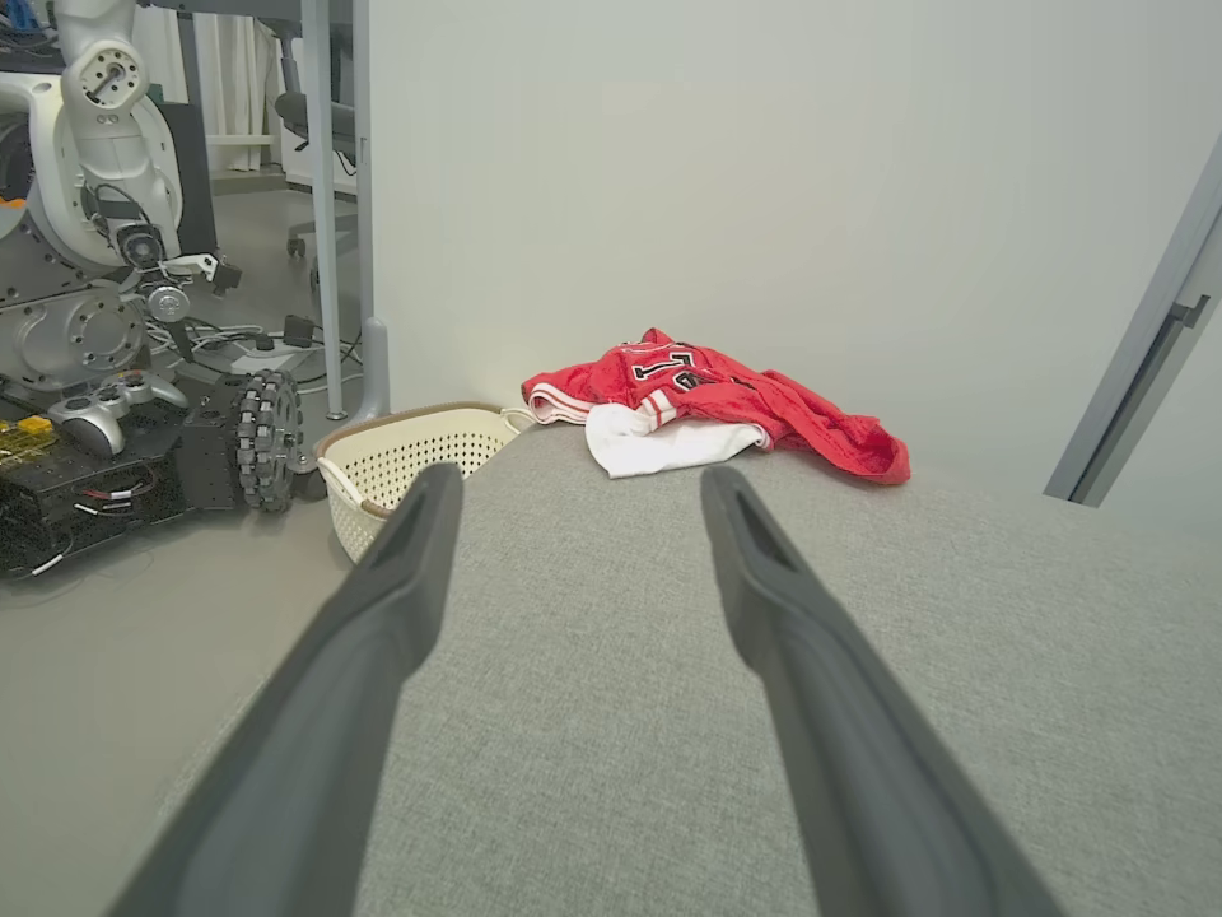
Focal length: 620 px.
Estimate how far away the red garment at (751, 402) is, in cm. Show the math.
True size: about 26.2 cm
Edge pixels: (564, 369), (880, 426)
Size in pixels = sqrt((880 - 564)^2 + (426 - 369)^2) = 321 px
Distance = focal length * true size / size in pixels = 620 * 26.2 / 321 = 50.6 cm
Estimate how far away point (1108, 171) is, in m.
0.61
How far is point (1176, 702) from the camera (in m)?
0.28
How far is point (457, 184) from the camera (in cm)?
87.7
